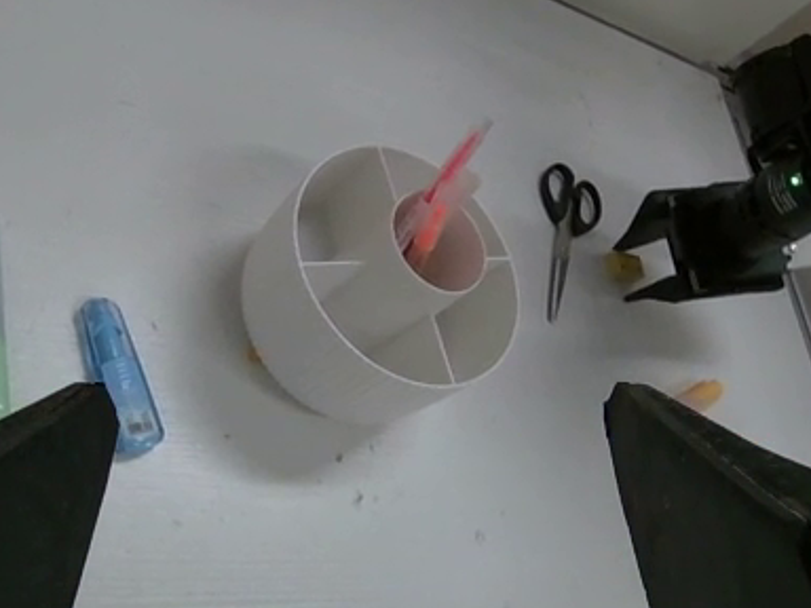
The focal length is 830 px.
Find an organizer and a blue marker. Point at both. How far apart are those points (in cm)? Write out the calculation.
Organizer: at (421, 334), depth: about 44.8 cm
Blue marker: at (112, 359), depth: about 42.2 cm
Difference in the image plane: about 15.9 cm
Depth difference = 44.8 - 42.2 = 2.6 cm
Straight-line distance = sqrt(difference in the image plane^2 + depth difference^2) = sqrt(15.9^2 + 2.6^2) = 16.1 cm
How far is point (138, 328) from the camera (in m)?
0.451
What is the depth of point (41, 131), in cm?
46.7
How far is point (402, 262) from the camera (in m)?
0.415
